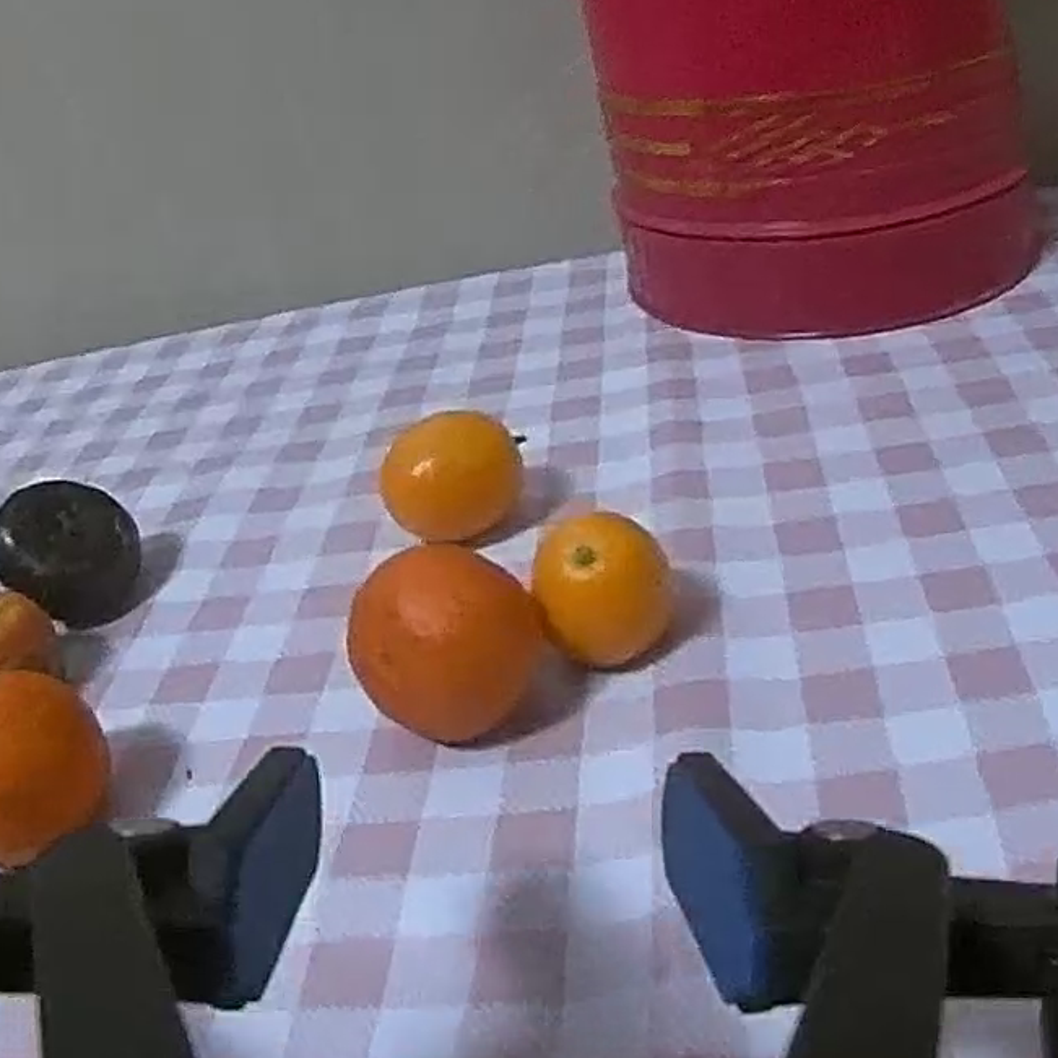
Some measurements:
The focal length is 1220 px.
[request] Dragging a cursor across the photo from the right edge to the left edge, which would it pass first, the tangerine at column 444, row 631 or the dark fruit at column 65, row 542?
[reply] the tangerine
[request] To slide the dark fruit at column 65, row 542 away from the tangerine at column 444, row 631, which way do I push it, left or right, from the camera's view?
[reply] left
